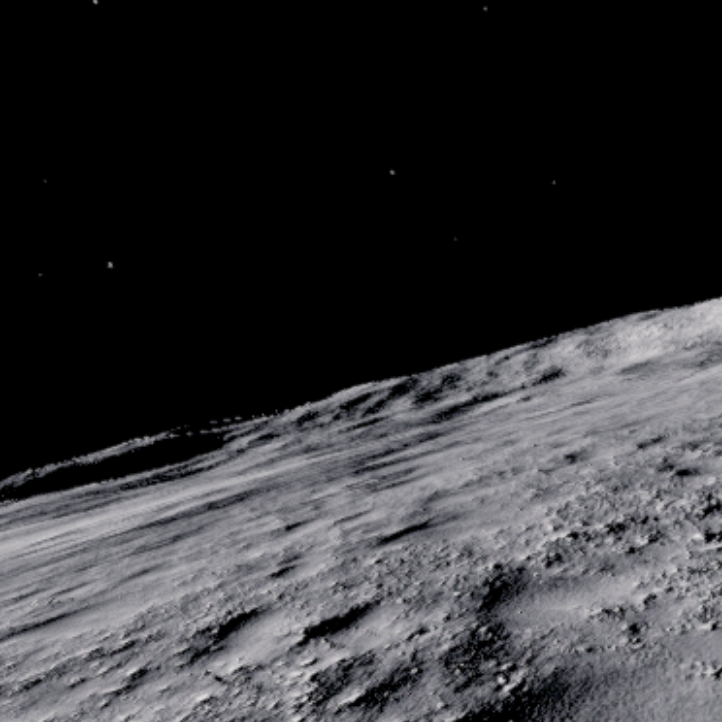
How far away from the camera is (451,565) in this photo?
4973mm

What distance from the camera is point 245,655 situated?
13.3 ft

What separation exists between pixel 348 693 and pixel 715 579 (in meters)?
2.17

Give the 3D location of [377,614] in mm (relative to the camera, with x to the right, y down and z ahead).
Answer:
(107, 1824, 4239)

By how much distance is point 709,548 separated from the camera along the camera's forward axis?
13.2ft

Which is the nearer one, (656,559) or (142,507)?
(656,559)

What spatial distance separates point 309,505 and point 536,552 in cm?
651

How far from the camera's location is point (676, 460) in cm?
683

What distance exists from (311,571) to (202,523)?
7.30 metres

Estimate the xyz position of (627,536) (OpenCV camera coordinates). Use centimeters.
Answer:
(198, 136, 465)

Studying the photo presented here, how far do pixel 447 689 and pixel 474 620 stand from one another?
2.76 feet

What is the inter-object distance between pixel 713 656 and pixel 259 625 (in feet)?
10.2

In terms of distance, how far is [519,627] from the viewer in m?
3.48

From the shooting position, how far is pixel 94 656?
4.79m

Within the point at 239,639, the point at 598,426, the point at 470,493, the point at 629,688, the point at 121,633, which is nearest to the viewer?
the point at 629,688

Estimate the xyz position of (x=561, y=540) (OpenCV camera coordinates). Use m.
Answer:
(1.59, 1.48, 4.95)

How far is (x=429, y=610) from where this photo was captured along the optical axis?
4.08m

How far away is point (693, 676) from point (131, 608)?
5.39 metres

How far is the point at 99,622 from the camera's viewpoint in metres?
5.91

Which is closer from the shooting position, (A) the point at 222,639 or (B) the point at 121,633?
(A) the point at 222,639

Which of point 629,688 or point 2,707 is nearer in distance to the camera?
point 629,688

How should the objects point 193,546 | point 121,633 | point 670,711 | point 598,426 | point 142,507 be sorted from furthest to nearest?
point 142,507
point 598,426
point 193,546
point 121,633
point 670,711

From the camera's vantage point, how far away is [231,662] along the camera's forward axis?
3.96 metres
